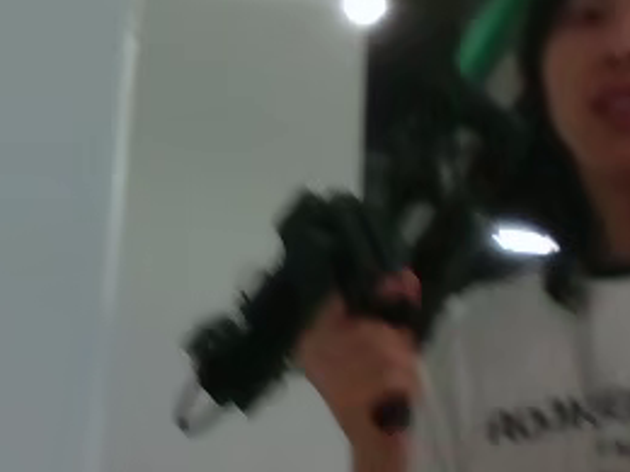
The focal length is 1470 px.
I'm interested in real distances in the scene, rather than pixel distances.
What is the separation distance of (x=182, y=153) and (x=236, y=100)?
10.9 cm

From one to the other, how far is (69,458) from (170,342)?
104.2 cm

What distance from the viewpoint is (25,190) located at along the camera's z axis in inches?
34.14

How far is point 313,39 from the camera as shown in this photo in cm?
204.5

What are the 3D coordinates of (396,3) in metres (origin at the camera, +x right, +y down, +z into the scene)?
(0.297, -0.852, 5.429)

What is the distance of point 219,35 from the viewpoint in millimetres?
2022

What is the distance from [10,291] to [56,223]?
0.050 m

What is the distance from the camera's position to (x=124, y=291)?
6.171 feet

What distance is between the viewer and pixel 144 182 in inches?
76.07

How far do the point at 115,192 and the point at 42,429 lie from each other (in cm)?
15.1

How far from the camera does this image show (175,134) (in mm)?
1962

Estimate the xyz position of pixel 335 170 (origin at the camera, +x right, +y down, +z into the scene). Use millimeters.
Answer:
(28, -87, 1986)

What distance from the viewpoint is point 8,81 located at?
0.886 meters

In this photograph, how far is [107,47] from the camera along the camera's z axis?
0.911m

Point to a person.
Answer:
[614, 281]
